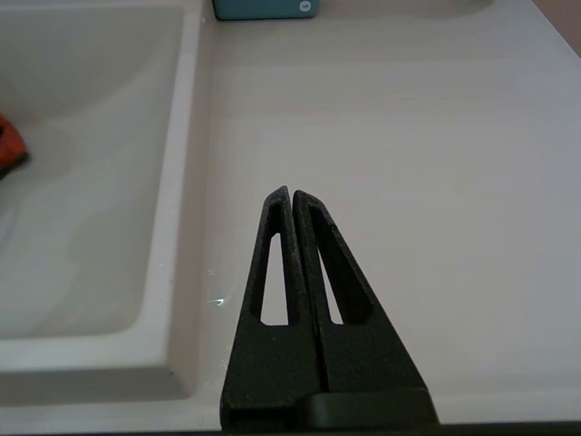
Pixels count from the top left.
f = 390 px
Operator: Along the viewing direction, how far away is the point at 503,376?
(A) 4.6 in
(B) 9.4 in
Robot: B
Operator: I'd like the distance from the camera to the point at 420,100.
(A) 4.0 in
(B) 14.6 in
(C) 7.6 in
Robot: B
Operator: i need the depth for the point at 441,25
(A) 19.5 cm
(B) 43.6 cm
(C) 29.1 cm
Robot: B
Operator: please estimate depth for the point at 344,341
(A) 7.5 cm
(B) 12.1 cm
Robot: A
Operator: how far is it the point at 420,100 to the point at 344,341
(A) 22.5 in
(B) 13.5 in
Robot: B
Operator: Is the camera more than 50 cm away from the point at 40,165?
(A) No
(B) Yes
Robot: A
